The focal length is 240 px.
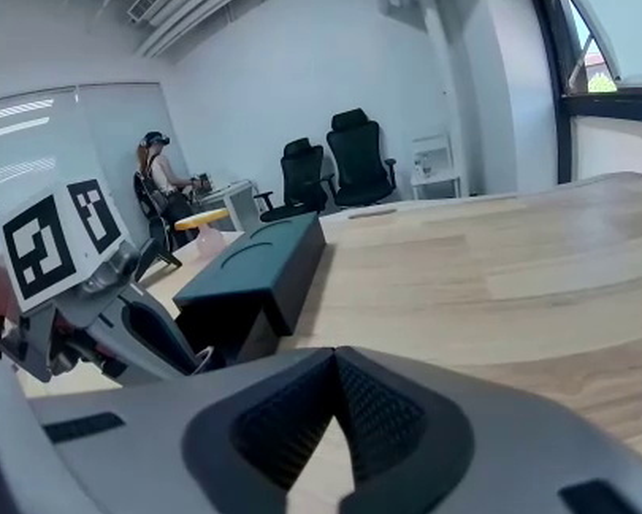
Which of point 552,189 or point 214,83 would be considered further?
point 214,83

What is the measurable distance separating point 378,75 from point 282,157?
1.303 m

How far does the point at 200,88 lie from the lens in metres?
2.418

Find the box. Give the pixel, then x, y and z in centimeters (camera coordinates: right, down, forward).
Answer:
[252, 267], at (-8.6, 1.4, 29.9)

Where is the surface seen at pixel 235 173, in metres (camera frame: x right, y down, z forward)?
(-1.097, -1.036, 2.846)

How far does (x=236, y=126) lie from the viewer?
2.529 metres

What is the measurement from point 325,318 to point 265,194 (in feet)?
7.166

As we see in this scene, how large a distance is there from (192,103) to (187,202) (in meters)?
1.433

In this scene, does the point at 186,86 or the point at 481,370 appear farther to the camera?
the point at 186,86

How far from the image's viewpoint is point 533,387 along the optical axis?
0.128 metres

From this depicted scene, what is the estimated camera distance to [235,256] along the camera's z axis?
36.1cm

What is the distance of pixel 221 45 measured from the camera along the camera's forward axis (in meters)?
2.094

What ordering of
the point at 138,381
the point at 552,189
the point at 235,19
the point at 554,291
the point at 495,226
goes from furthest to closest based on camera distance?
the point at 235,19
the point at 552,189
the point at 495,226
the point at 554,291
the point at 138,381

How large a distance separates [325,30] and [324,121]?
3.083ft

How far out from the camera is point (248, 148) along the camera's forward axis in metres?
2.628

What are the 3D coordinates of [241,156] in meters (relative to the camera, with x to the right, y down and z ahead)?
(-0.983, -1.210, 2.705)

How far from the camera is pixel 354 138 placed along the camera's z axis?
2118 millimetres

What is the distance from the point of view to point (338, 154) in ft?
7.329
